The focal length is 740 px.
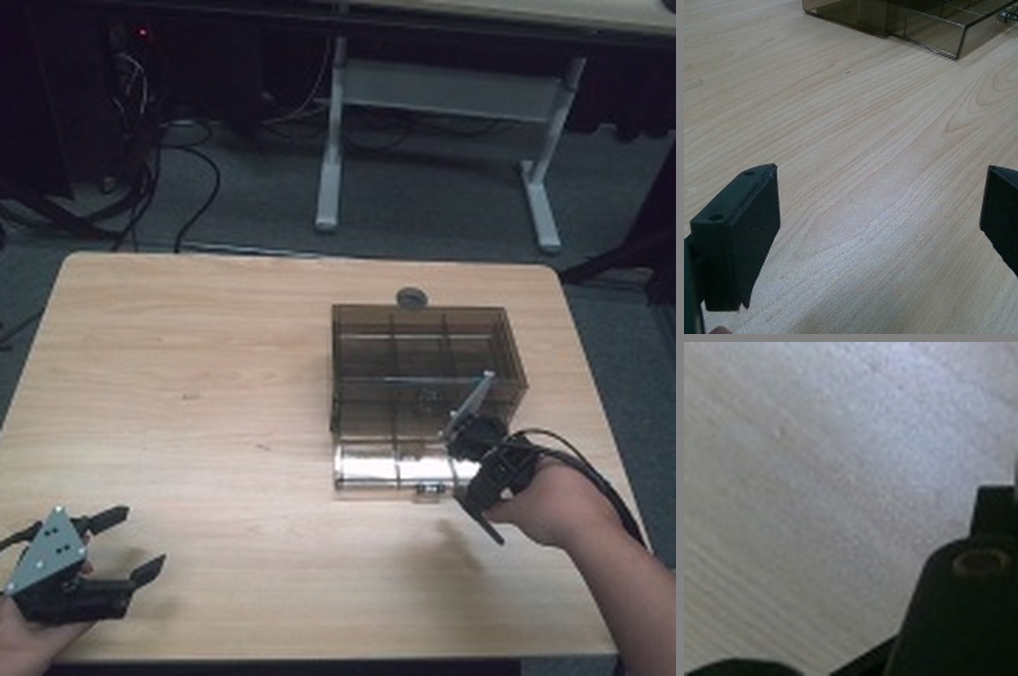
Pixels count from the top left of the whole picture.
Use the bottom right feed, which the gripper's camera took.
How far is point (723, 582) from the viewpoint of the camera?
7.04 inches

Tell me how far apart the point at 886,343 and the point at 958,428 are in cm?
2.2

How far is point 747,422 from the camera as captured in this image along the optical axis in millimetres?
163

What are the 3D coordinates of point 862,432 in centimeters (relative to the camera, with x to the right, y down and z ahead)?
(0.3, -1.6, 15.7)

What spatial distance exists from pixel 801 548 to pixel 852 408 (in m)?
0.034

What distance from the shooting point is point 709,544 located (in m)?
0.176

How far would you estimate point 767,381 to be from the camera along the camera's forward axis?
15.9 centimetres

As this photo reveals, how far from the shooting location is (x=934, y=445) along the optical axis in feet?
0.503

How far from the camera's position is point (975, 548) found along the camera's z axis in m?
0.072

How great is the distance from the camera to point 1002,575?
6.8 cm

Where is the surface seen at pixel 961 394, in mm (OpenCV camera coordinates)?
(22, -23, 148)

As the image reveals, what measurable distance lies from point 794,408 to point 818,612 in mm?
46

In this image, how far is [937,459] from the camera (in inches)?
6.07

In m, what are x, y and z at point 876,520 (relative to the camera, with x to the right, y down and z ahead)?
(0.006, 0.002, 0.163)

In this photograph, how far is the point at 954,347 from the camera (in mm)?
145
